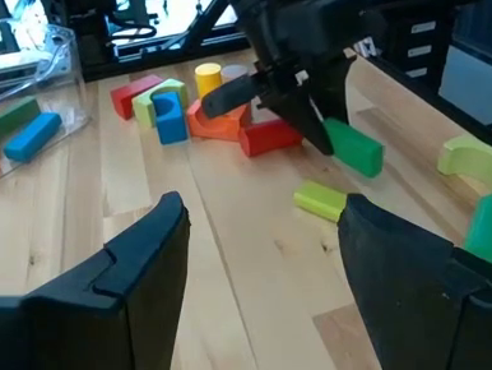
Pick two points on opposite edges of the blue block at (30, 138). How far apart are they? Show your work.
Physical span ≈ 7.3 cm
Edge pixels: (11, 158), (56, 113)
Span in the image = √((56 - 11)² + (158 - 113)²) = 64 px
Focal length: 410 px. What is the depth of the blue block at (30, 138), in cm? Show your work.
Depth = focal length · physical span / span in the image = 410 · 7.3 / 64 = 46.8 cm
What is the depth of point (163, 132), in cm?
43.8
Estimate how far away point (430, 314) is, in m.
0.067
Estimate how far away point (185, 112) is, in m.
0.483
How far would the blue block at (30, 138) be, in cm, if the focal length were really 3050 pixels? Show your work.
Depth = focal length · physical span / span in the image = 3050 · 7.3 / 64 = 347.9 cm
